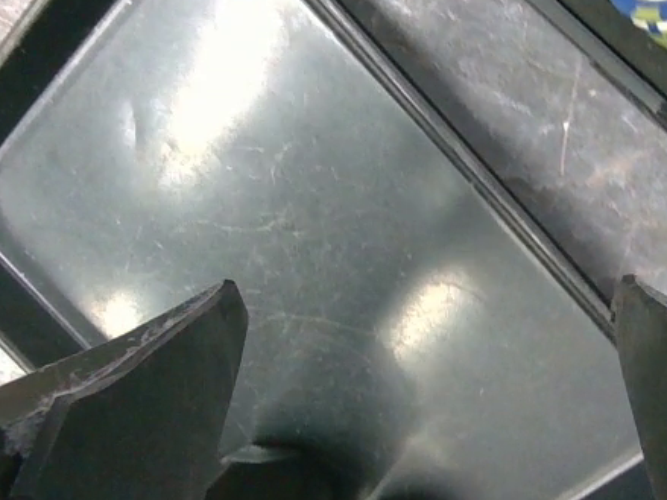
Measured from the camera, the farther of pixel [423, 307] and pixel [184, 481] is pixel [423, 307].
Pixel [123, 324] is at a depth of 35.6 centimetres.
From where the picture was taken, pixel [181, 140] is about 31.4 centimetres away.
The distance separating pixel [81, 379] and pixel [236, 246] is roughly 22.6 centimetres.
